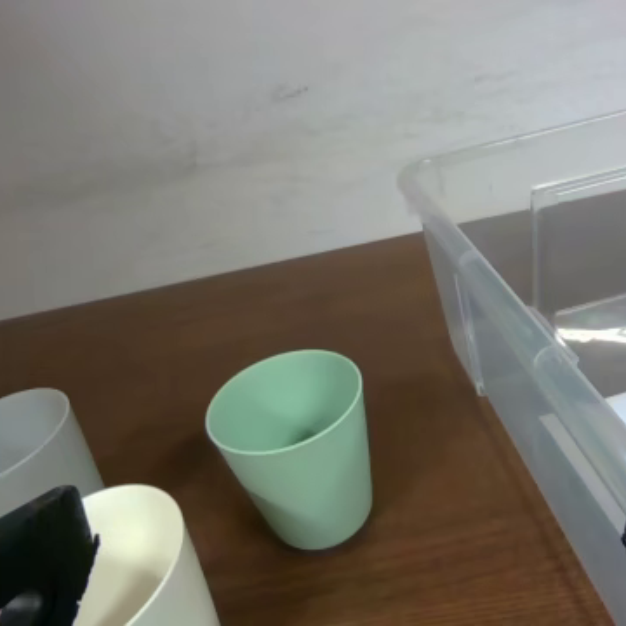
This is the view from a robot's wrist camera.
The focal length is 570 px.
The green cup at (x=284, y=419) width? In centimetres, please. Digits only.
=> 6.8
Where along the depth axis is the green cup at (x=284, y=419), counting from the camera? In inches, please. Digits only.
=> 12.6
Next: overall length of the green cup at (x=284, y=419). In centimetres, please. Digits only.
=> 10.2
